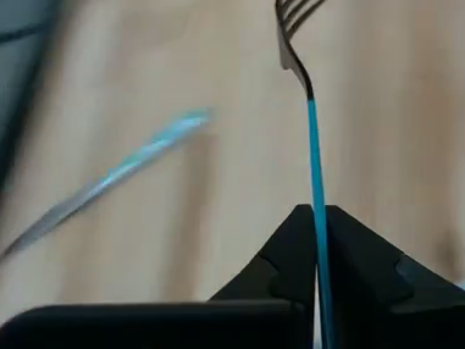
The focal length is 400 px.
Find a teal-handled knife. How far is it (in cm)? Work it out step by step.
Position in the image: (195, 118)
Edges: (1, 253), (209, 108)
Size in pixels = sqrt((209 - 1)**2 + (253 - 108)**2) = 254 px
Real size ~ 23.4 cm
Depth = focal length * real size / size in pixels = 400 * 23.4 / 254 = 36.9 cm
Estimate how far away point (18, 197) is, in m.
0.377
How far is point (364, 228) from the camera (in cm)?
9.0
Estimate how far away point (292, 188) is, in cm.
28.6
